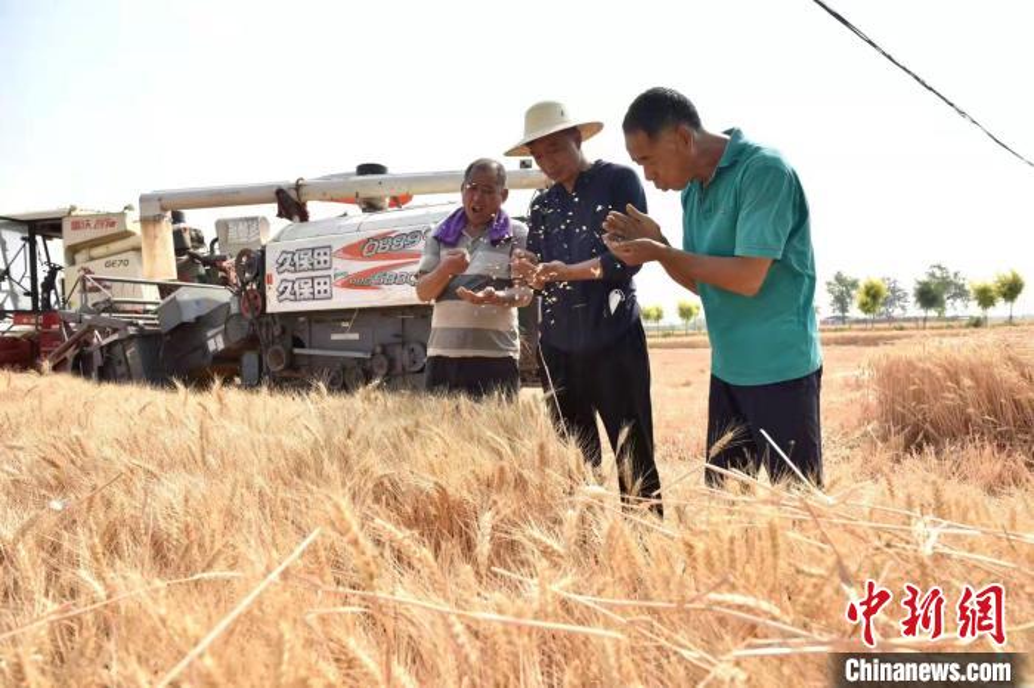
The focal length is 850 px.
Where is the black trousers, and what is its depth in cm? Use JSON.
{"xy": [613, 405], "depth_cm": 267.7}
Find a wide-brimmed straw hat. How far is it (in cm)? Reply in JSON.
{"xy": [550, 124], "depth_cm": 278.2}
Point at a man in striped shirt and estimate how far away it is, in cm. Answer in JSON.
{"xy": [473, 288], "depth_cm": 324.5}
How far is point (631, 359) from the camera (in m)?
2.685
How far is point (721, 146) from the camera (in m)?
2.311
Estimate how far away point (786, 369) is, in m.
2.215
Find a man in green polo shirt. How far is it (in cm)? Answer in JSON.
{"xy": [734, 281], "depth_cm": 213.0}
